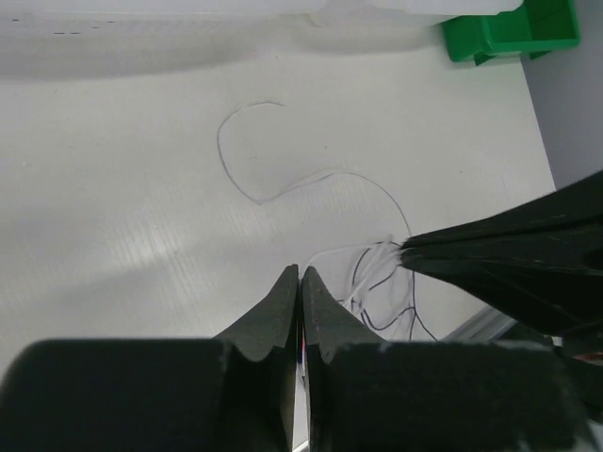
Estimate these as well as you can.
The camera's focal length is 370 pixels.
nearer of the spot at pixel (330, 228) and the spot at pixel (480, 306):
The spot at pixel (330, 228)
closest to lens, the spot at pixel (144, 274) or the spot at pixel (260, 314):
The spot at pixel (260, 314)
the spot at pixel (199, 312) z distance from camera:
12 inches
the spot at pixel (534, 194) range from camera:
22 inches
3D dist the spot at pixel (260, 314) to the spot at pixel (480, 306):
18 inches
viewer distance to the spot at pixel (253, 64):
14 inches
